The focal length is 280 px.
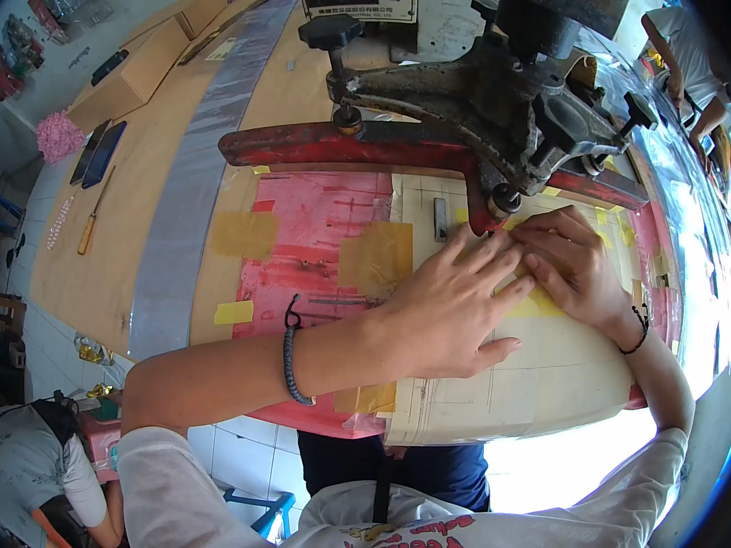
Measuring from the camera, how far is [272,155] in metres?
0.23

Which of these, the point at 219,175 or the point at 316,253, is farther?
the point at 219,175

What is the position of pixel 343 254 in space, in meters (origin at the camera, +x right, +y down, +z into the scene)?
(-0.021, -0.018, 0.258)

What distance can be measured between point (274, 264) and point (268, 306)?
1.62 inches

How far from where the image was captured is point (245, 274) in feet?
0.83

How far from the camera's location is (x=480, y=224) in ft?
0.69

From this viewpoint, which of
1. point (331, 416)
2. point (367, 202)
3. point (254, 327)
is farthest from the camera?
point (367, 202)

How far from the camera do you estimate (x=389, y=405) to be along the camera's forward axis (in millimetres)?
220

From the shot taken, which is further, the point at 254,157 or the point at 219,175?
the point at 219,175

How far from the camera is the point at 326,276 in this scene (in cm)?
25.4

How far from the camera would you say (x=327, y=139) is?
0.21m

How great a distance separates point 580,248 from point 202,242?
37.4 cm

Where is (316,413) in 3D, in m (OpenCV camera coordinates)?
(-0.040, 0.121, 0.219)

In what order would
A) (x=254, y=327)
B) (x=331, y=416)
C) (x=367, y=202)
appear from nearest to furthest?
1. (x=331, y=416)
2. (x=254, y=327)
3. (x=367, y=202)

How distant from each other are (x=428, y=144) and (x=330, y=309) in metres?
0.16

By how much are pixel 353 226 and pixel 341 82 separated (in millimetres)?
140

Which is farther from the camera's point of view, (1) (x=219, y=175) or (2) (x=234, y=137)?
(1) (x=219, y=175)

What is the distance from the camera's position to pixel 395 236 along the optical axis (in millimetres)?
258

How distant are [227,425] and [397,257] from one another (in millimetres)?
1179

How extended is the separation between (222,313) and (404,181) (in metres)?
0.23

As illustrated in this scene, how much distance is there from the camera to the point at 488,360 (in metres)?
0.21

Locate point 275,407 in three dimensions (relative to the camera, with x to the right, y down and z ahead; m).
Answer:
(-0.078, 0.121, 0.223)

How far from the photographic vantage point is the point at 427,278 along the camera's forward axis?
0.21 m
